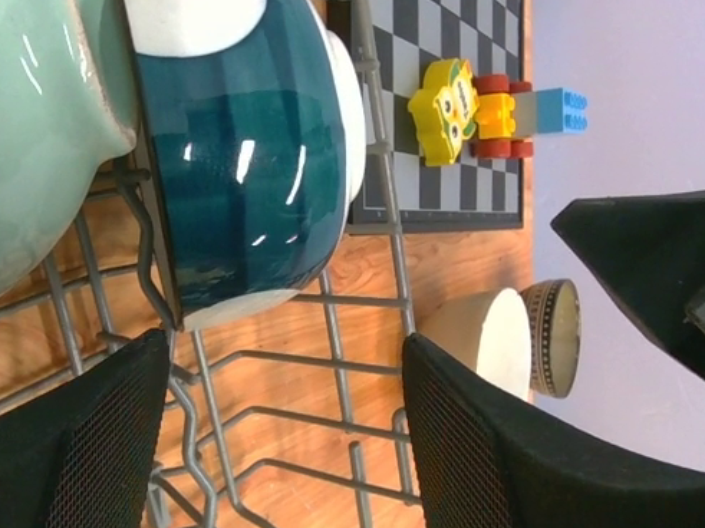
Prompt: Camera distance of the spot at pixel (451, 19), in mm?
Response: 456 mm

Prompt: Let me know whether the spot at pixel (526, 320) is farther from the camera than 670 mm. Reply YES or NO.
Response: NO

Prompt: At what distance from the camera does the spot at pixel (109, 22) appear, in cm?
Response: 13.2 cm

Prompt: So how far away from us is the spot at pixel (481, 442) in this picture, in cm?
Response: 8.7 cm

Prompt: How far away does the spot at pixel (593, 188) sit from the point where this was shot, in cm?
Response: 73.1 cm

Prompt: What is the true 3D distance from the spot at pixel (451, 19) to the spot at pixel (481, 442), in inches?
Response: 16.7 in

